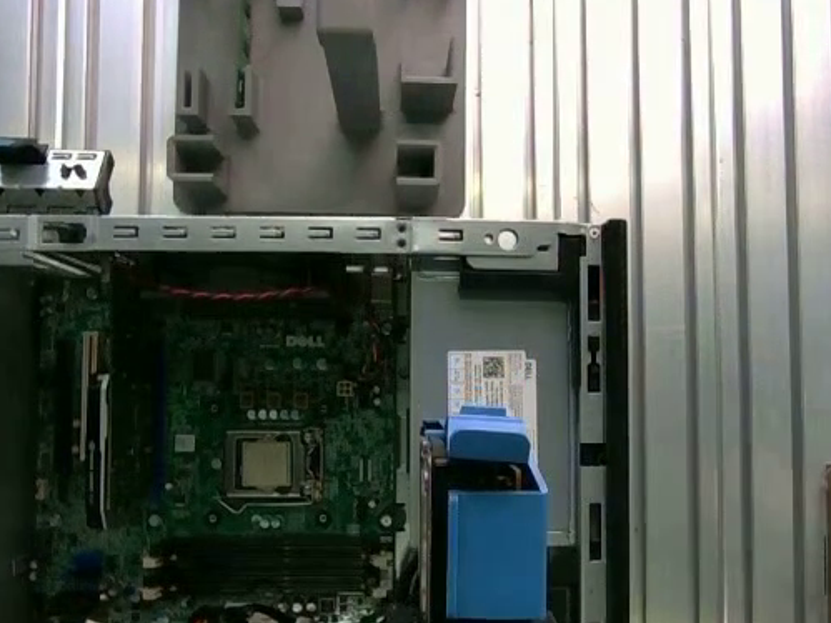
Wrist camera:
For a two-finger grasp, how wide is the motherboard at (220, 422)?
About 24.3 cm.
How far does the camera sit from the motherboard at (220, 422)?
About 44.8 cm.
